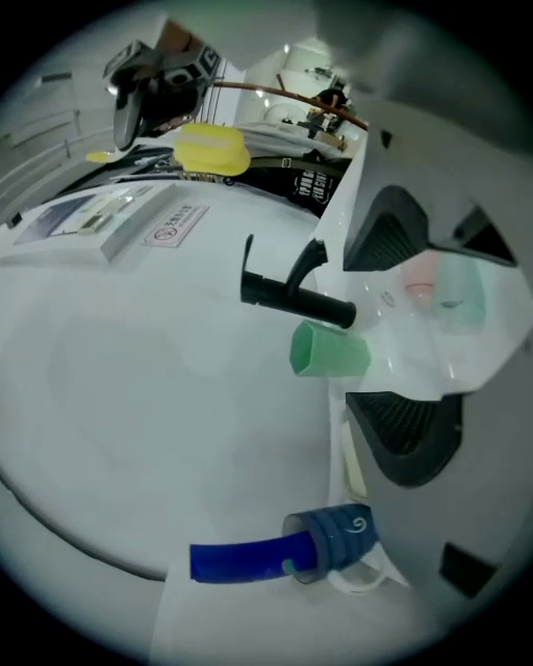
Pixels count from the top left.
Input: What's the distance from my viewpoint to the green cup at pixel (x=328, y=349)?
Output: roughly 16.6 cm
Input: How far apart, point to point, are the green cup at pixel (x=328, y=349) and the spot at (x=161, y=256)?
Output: roughly 41.4 cm
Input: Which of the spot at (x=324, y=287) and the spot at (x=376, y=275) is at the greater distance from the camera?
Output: the spot at (x=324, y=287)
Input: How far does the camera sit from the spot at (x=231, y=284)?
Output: roughly 33.0 cm
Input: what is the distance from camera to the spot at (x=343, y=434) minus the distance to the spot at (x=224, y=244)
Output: roughly -21.9 cm
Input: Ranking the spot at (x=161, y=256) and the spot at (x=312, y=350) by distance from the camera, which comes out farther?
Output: the spot at (x=161, y=256)
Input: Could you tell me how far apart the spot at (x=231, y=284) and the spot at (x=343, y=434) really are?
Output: roughly 33.3 cm
